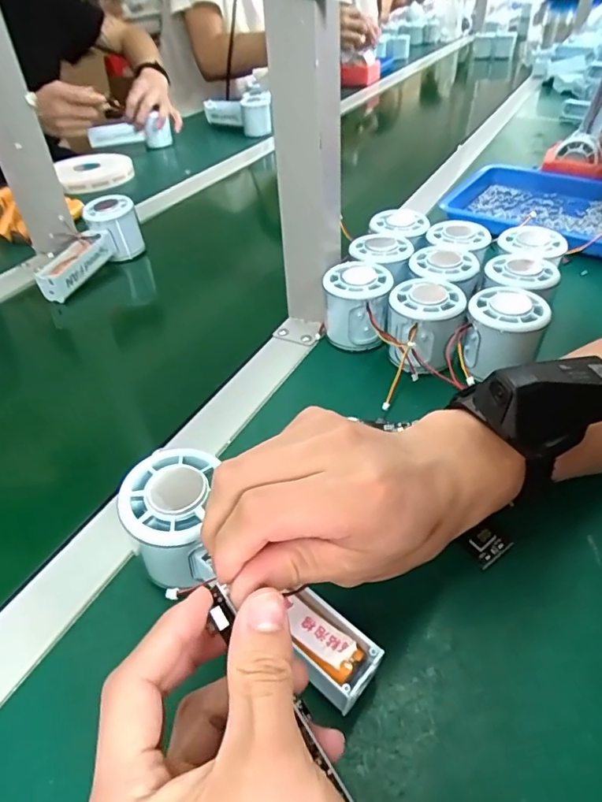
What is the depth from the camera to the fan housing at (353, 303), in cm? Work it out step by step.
Edges: (357, 261), (357, 352)
Physical span across the line of sight ~ 7.9 cm
Span in pixels = 352 - 261 = 91 px
Focal length ~ 510 px
Distance from the camera = focal length * physical span / span in pixels = 510 * 7.9 / 91 = 44.3 cm
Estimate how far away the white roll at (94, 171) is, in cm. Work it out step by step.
Edges: (58, 179), (134, 166)
Physical span across the line of sight ~ 12.2 cm
Span in pixels = sqrt((134 - 58)**2 + (179 - 166)**2) = 77 px
Distance from the camera = focal length * physical span / span in pixels = 510 * 12.2 / 77 = 80.8 cm
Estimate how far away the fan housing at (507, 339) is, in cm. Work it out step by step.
Edges: (483, 289), (483, 379)
Physical span across the line of sight ~ 6.9 cm
Span in pixels = 379 - 289 = 90 px
Distance from the camera = focal length * physical span / span in pixels = 510 * 6.9 / 90 = 39.1 cm
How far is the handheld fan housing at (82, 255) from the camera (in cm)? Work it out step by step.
Edges: (34, 279), (137, 216)
Physical span across the line of sight ~ 13.6 cm
Span in pixels = sqrt((137 - 34)**2 + (279 - 216)**2) = 121 px
Distance from the camera = focal length * physical span / span in pixels = 510 * 13.6 / 121 = 57.3 cm
